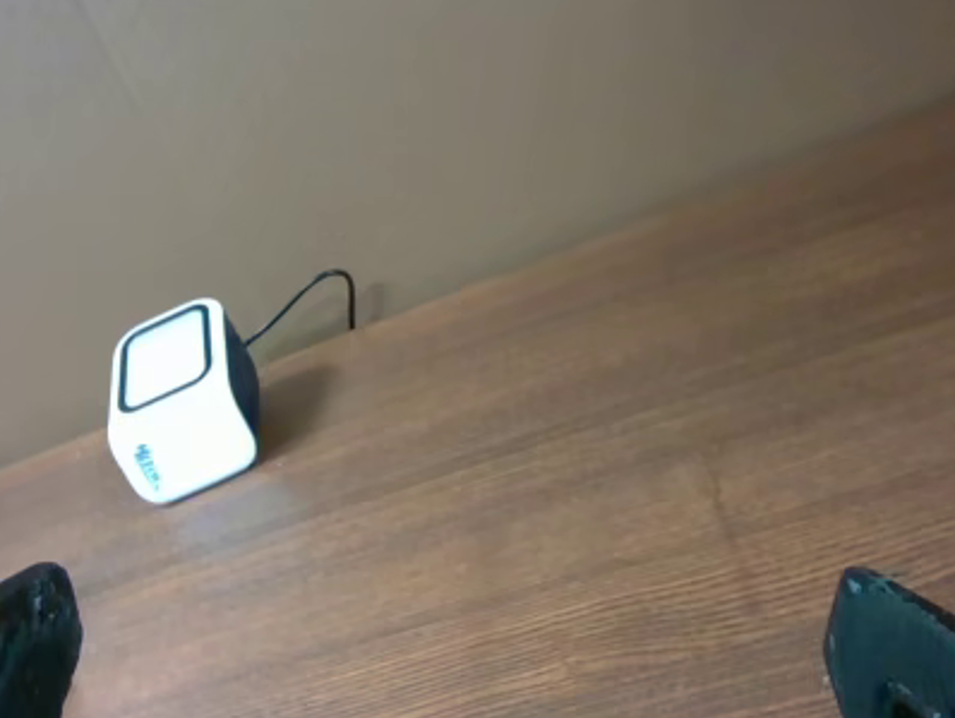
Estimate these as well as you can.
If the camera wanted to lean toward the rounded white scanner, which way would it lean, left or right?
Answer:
Left.
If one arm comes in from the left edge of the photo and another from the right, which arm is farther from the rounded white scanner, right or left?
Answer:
Right.
